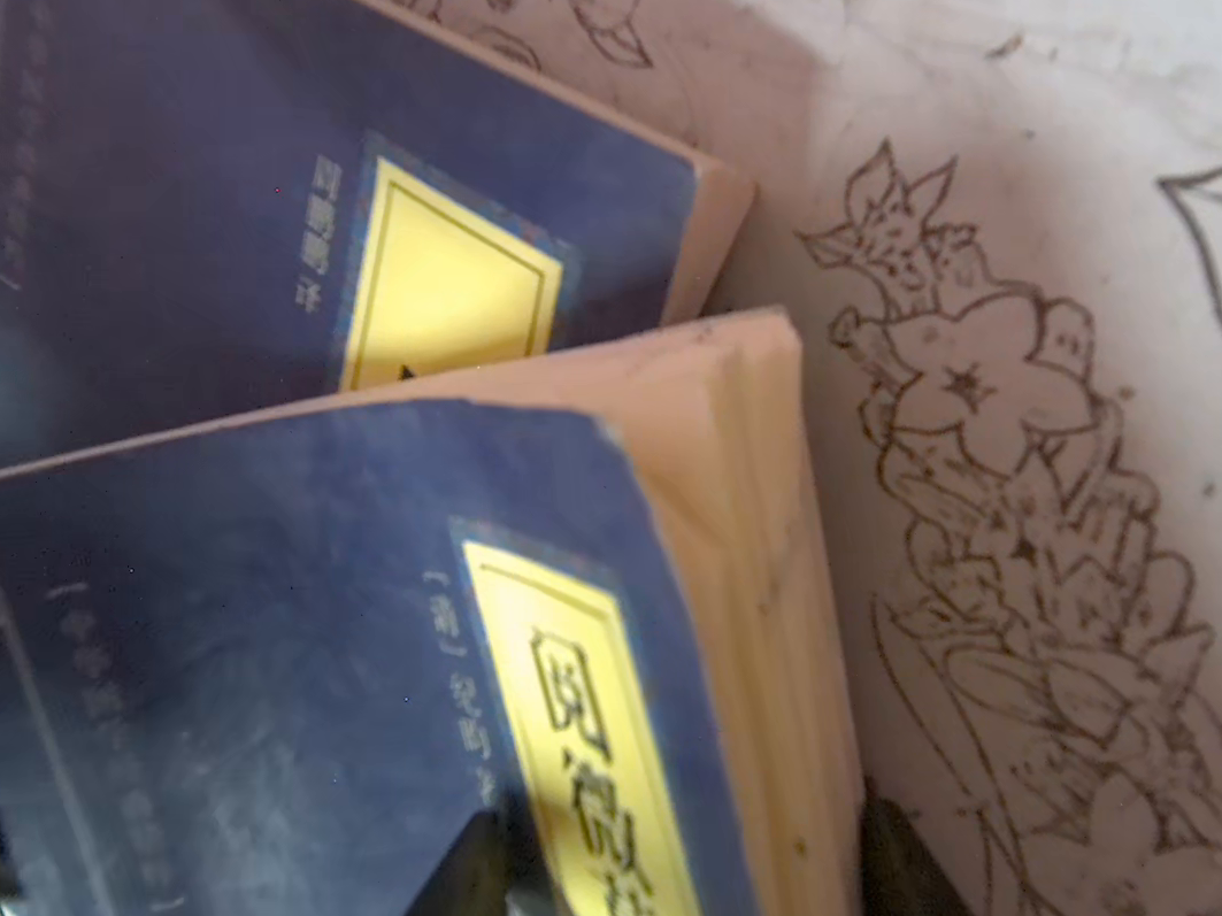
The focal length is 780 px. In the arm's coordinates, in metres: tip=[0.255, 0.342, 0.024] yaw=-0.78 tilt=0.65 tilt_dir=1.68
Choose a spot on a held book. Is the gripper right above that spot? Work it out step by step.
Held book: at (310, 754)
Going straight down, the gripper lands at: (668, 854)
Gap right in the image ≈ -0.046 m
Gap up in the image ≈ 0.007 m
Image right, in the arm's axes = (cos(yaw), sin(yaw)) = (cos(-0.78), sin(-0.78)) = (0.711, -0.703)
Image up, in the arm's axes = (-sin(yaw), cos(yaw)) = (0.703, 0.711)
Move = gap right × image right + gap up × image up = -0.046 × (0.711, -0.703) + 0.007 × (0.703, 0.711) = (-0.028, 0.037) m
New position = tip + move = (0.255, 0.342) + (-0.028, 0.037) = (0.227, 0.379) m
Length of the move = √((-0.028)² + 0.037²) = 0.046 m
Lined up (within 0.02 m)? 0.046 ≥ 0.02, so no
